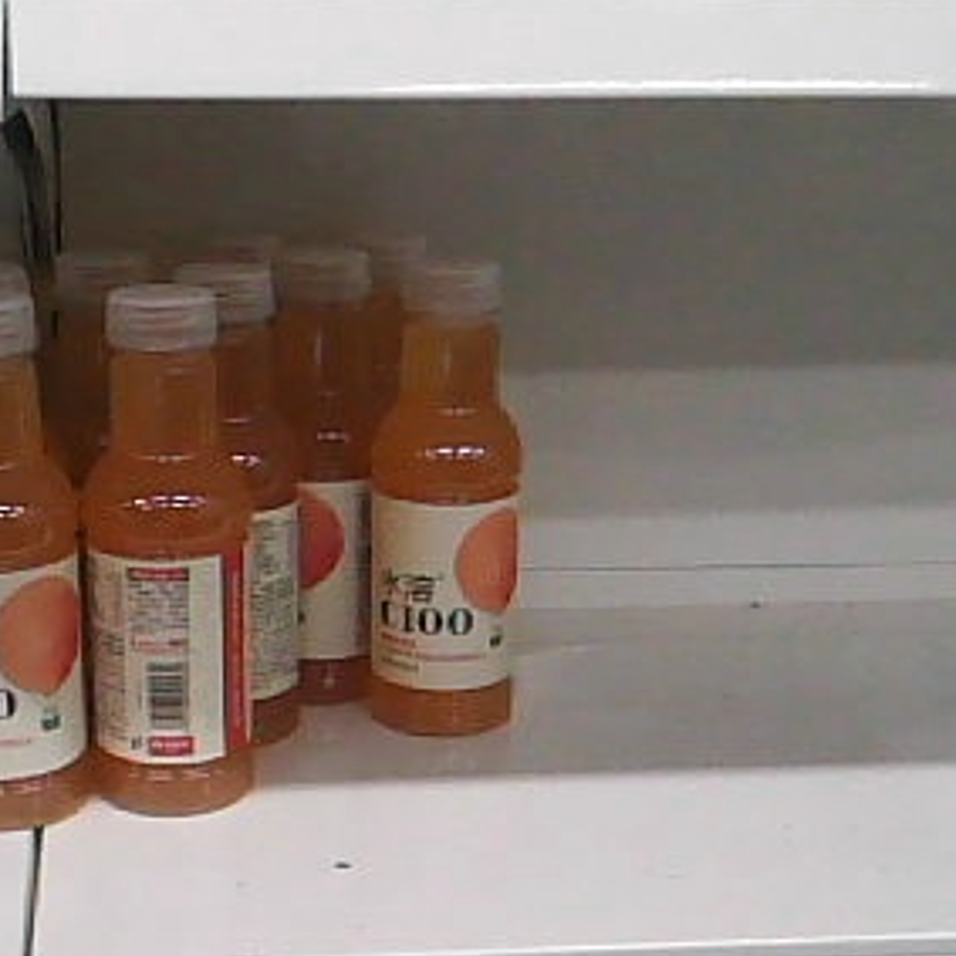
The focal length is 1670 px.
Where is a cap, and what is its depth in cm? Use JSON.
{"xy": [160, 319], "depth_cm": 59.6}
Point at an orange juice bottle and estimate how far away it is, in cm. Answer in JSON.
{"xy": [167, 508], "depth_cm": 61.1}
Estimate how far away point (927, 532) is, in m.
0.89
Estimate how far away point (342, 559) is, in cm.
72.9
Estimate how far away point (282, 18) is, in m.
0.43
